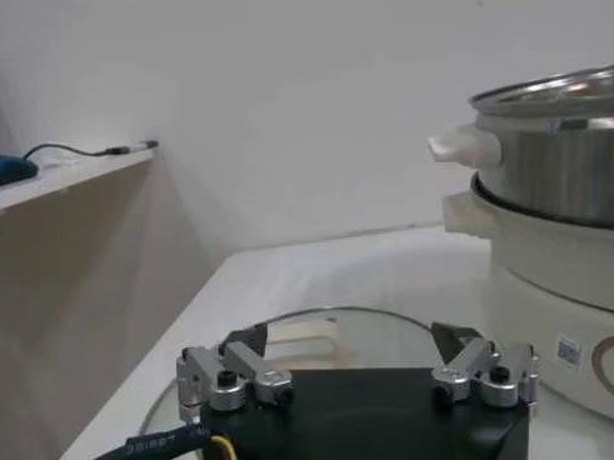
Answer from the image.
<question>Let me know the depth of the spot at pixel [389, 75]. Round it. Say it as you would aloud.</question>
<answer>sixty-two centimetres</answer>
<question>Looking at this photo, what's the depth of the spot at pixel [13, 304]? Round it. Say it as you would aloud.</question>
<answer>eighty-seven centimetres</answer>
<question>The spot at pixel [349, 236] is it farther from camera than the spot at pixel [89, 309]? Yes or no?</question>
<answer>no</answer>
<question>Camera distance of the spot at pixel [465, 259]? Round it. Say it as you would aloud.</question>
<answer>fifty-four centimetres</answer>
